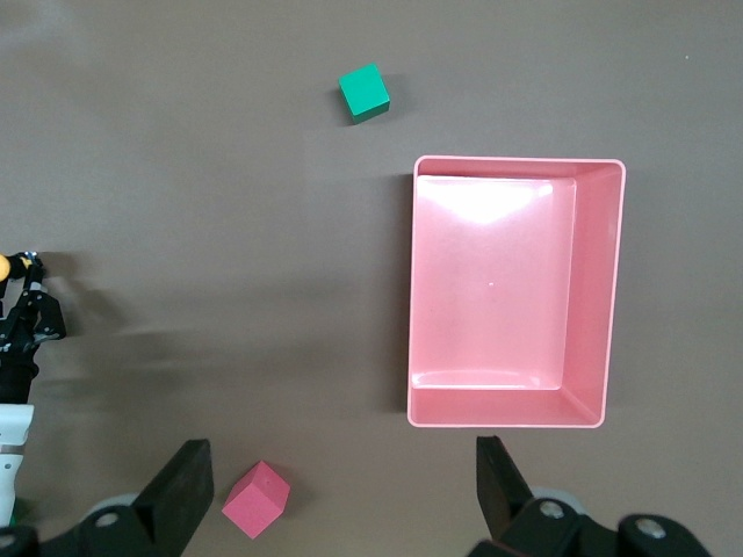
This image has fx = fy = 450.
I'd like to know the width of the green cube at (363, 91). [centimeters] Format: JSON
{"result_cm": 5.2}
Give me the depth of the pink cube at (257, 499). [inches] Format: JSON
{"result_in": 23.7}
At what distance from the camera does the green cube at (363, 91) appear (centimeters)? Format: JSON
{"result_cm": 54.6}
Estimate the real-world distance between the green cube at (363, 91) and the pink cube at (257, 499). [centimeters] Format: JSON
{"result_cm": 54.9}
